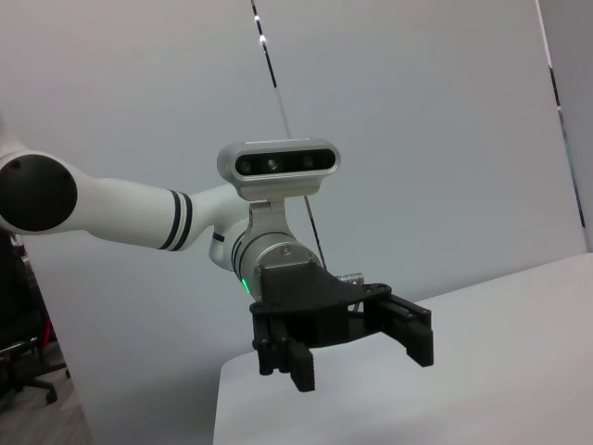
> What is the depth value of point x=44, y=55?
0.80 metres
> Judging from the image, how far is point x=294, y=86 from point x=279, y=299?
0.50 metres
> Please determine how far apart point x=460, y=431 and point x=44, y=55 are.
0.73 metres
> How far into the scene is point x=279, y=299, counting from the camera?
0.41 metres
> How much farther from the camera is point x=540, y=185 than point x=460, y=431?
0.37 metres
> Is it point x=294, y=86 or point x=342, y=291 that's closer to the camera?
point x=342, y=291
